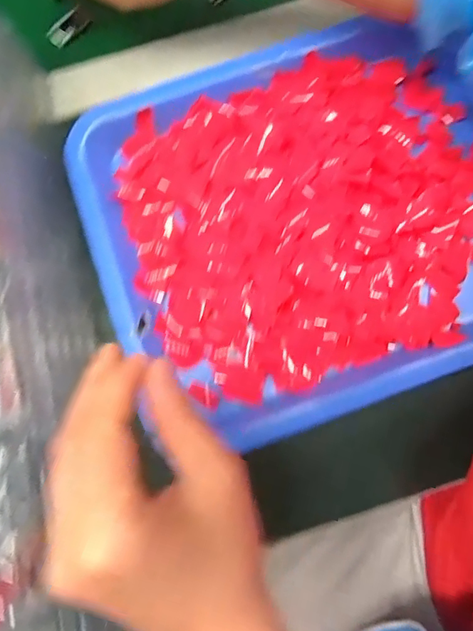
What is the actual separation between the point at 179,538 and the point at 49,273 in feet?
0.636

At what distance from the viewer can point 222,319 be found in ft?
1.147

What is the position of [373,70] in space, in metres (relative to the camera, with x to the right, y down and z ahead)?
(0.109, -0.194, 0.357)

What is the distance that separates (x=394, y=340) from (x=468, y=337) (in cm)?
4.9

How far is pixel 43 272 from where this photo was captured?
0.313 meters

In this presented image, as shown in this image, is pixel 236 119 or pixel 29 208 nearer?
pixel 29 208

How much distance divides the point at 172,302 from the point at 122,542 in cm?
20.0

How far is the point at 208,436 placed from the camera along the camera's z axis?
218mm

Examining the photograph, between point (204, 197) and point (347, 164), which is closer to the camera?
point (347, 164)

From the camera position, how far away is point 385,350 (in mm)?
332

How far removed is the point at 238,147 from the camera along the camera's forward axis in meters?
0.351

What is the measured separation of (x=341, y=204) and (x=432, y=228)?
6.7 centimetres

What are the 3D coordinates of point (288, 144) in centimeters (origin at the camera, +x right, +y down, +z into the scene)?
(3.8, -12.5, 33.9)

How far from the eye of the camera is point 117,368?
212 millimetres

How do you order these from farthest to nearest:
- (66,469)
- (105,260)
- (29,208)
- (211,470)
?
(105,260), (29,208), (211,470), (66,469)

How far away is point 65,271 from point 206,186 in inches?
4.55

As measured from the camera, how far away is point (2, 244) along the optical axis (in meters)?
0.294

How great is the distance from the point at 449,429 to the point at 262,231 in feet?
0.612

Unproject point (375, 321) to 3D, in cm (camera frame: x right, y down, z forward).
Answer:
(9.8, 0.4, 33.5)

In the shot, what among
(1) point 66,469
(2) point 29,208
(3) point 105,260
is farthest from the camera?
(3) point 105,260

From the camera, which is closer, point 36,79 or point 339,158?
point 339,158

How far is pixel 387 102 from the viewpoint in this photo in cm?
33.8

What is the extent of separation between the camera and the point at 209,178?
1.177ft
